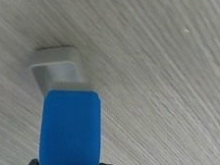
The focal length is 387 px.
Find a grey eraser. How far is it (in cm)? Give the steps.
Position in the image: (60, 70)
Edge pixels: (31, 74), (84, 66)
Size in the image = √((84 - 31)² + (74 - 66)²) = 54 px
True size ≈ 2.6 cm
Distance = focal length × true size / size in the image = 387 × 2.6 / 54 = 18.6 cm
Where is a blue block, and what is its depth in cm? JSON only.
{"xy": [70, 139], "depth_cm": 12.9}
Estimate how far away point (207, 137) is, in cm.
21.9
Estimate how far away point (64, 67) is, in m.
0.179
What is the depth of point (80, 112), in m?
0.133
